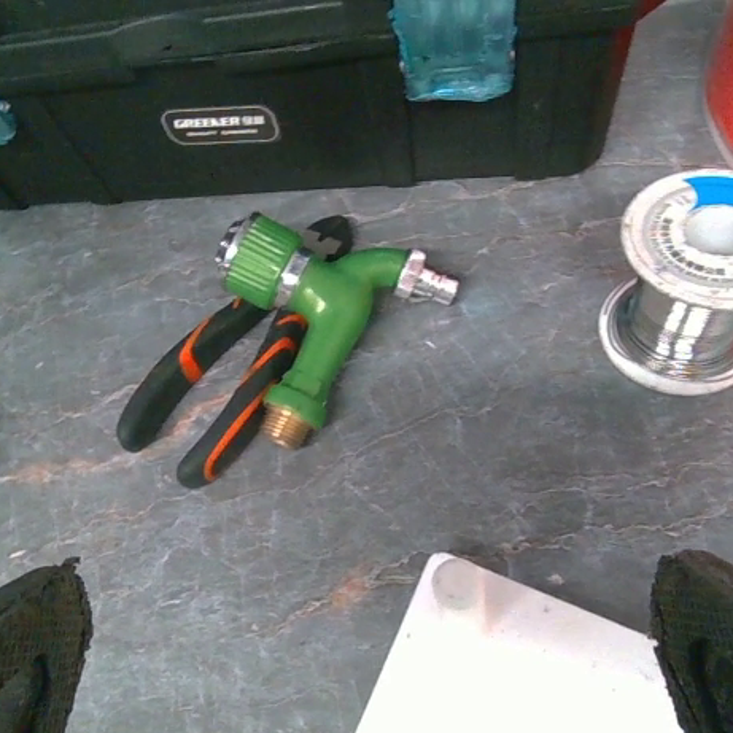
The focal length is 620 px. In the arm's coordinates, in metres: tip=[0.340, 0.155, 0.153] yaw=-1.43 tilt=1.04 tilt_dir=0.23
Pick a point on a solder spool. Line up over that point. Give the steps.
Solder spool: pixel (724, 245)
Where the gripper would land: (420, 688)
Offset right in the picture: about 0.119 m
Offset up in the picture: about 0.132 m
Picture right, in the arm's axes = (cos(yaw), sin(yaw)) = (cos(-1.43), sin(-1.43)) = (0.140, -0.990)
Picture up, in the arm's axes = (-sin(yaw), cos(yaw)) = (0.990, 0.140)
Move = offset right * picture right + offset up * picture up = 0.119 * (0.140, -0.990) + 0.132 * (0.990, 0.140) = (0.147, -0.099) m
Target = tip + move = (0.340, 0.155) + (0.147, -0.099) = (0.487, 0.056) m
Distance to move = sqrt(0.147^2 + (-0.099)^2) = 0.177 m
Lined up already (within 0.02 m)? 0.177 >= 0.02, so no
